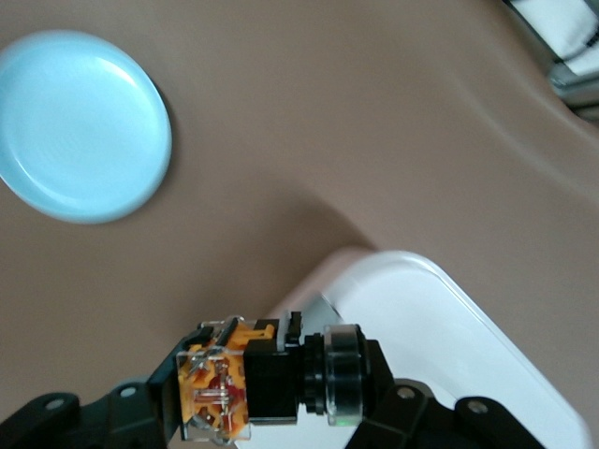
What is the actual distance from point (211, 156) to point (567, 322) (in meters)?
0.53

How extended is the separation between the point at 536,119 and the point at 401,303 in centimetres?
32.4

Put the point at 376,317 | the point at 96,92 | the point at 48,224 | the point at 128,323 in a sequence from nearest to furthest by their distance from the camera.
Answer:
the point at 376,317 → the point at 96,92 → the point at 48,224 → the point at 128,323

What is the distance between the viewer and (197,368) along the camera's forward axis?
123 mm

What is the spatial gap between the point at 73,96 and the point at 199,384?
0.38 m

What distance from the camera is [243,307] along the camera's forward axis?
17.63 inches

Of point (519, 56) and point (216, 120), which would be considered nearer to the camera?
point (216, 120)

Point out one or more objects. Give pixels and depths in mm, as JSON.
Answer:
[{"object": "orange switch", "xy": [213, 382], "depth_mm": 121}]

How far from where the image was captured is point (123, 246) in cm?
41.7

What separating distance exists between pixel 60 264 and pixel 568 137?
2.089 feet

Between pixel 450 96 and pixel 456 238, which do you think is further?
pixel 456 238

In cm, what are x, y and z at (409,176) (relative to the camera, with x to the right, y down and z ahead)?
(13.1, -6.4, 44.3)

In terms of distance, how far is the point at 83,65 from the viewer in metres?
0.37

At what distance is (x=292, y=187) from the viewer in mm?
428

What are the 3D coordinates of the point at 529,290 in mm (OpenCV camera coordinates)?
(310, 85, 492)

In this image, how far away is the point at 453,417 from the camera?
0.346 feet

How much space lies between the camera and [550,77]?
444mm

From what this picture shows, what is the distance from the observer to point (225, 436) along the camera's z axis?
0.12 metres
